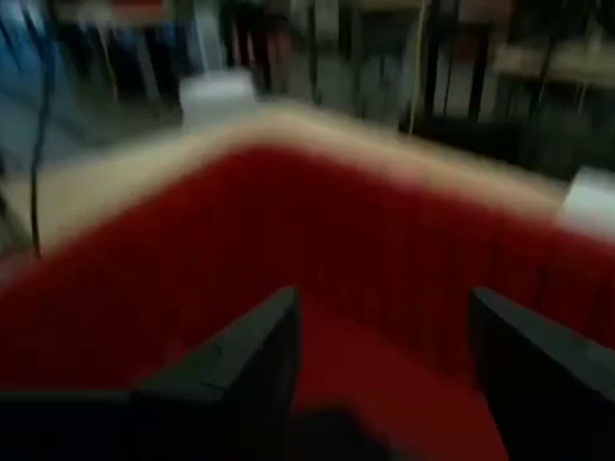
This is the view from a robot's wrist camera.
The depth at point column 278, row 378 is 84 mm.
Point column 294, row 301 lies at roughly 96 mm from the camera.
The distance between the lens and point column 534, row 327 is 76 mm.
Along the camera's viewing axis, point column 606, row 366 is 60 mm out.
The camera sees point column 490, row 339 at a depth of 87 mm.
Between point column 606, row 366 and point column 592, row 364, the distance is 2 mm.
The depth gap between point column 592, row 364 and the farther point column 288, row 382 is 31 mm.
